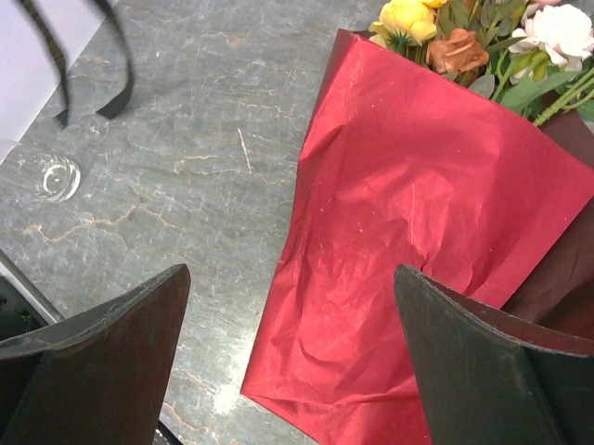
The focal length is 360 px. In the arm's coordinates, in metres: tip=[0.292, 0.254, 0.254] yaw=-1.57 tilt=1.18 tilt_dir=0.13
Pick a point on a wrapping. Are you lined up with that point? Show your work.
Wrapping: at (421, 175)
Spot straight below the gripper: (355, 307)
Offset right in the image ≈ 0.070 m
Offset up in the image ≈ 0.117 m
Image right, in the arm's axes = (cos(yaw), sin(yaw)) = (cos(-1.57), sin(-1.57)) = (0.001, -1.000)
Image up, in the arm's axes = (-sin(yaw), cos(yaw)) = (1.000, 0.001)
Move = offset right × image right + offset up × image up = 0.070 × (0.001, -1.000) + 0.117 × (1.000, 0.001) = (0.117, -0.070) m
Goal = tip + move = (0.292, 0.254) + (0.117, -0.070) = (0.409, 0.184) m
Distance to move = √(0.117² + (-0.070)²) = 0.136 m
Lined up (within 0.02 m)? 0.136 ≥ 0.02, so no
